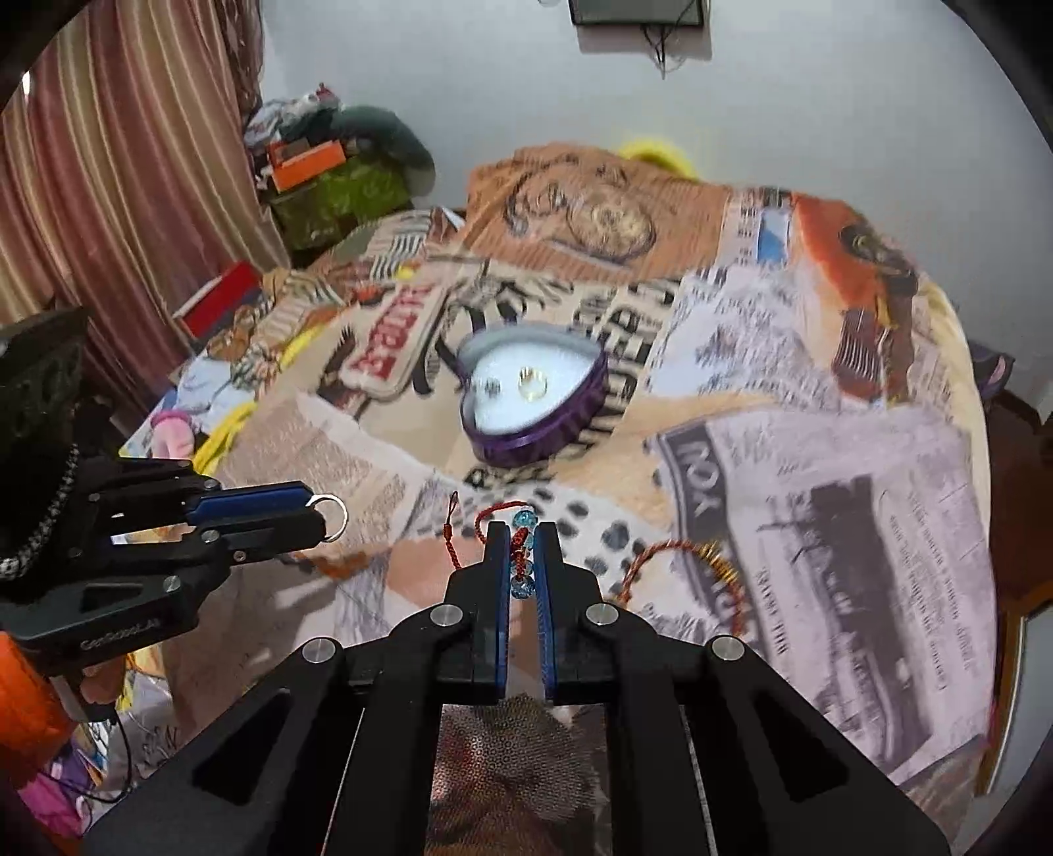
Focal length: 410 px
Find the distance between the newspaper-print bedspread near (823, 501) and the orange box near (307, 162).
1.649 meters
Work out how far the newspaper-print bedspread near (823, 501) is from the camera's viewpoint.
0.175 meters
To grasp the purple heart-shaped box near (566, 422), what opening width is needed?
0.092 meters
